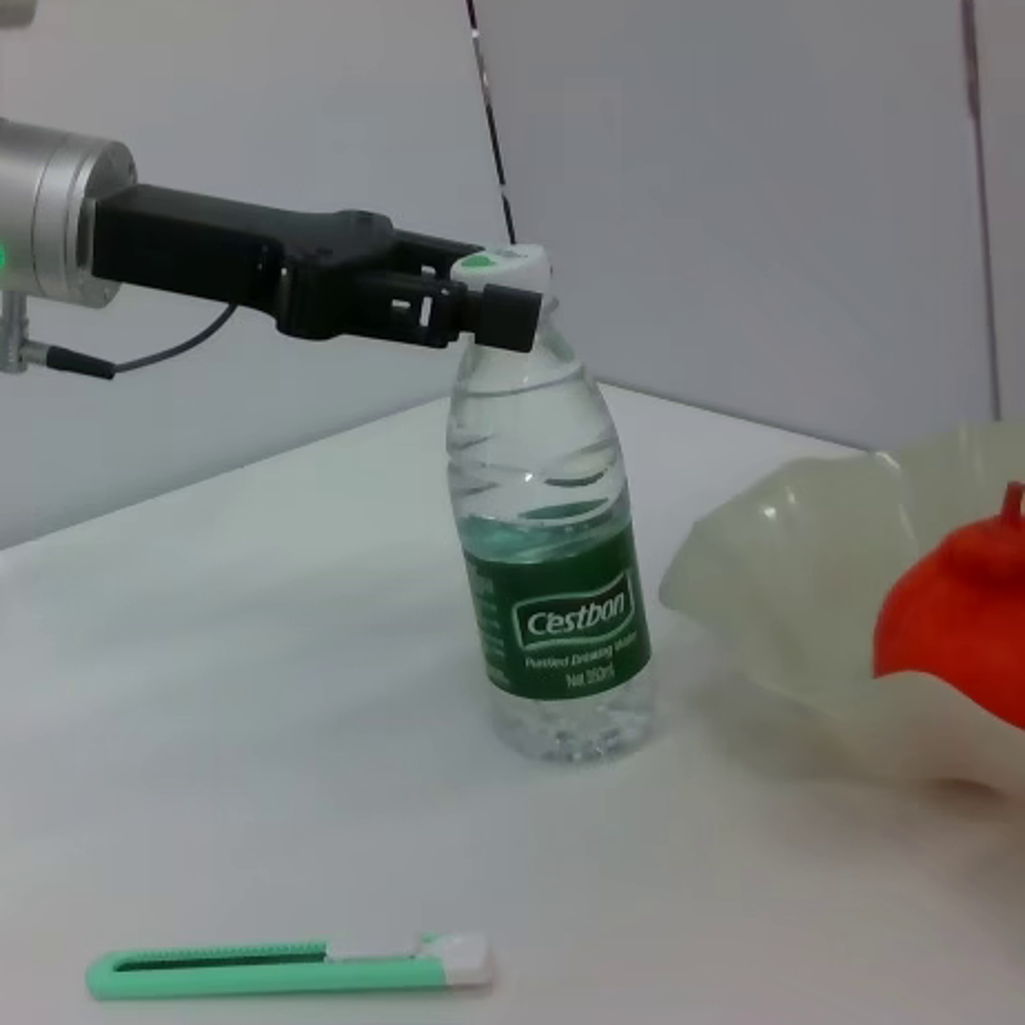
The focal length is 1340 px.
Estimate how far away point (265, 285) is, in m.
0.435
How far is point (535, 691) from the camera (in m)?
0.459
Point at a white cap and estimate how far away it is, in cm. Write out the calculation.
Position in the image: (509, 265)
Endpoints: (456, 264), (551, 270)
Size in pixels = sqrt((551 - 456)**2 + (270 - 264)**2) = 95 px
Real size ~ 3.0 cm
Depth = focal length * real size / size in pixels = 1340 * 3.0 / 95 = 42.3 cm
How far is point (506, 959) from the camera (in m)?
0.390
